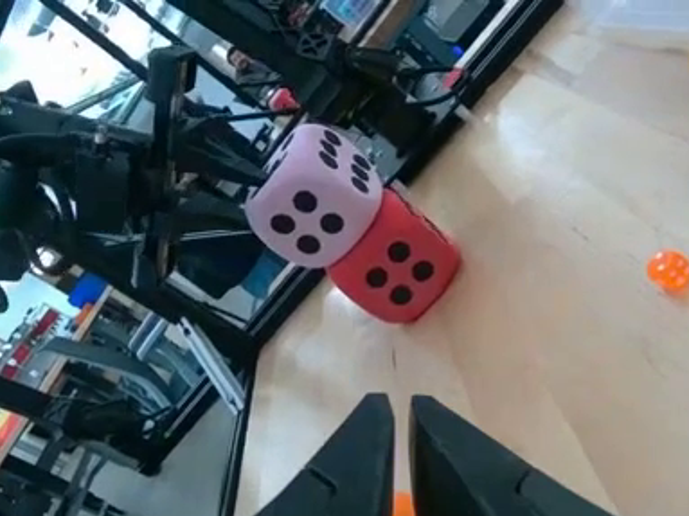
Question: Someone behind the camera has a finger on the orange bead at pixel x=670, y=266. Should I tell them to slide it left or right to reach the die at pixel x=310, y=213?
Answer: left

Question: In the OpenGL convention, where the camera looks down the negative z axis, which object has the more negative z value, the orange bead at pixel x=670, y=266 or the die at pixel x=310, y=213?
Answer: the die

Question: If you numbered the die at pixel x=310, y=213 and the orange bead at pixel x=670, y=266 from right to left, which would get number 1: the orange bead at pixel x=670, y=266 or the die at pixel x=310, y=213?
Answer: the orange bead

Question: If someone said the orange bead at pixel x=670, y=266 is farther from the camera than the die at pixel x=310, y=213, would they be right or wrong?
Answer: wrong

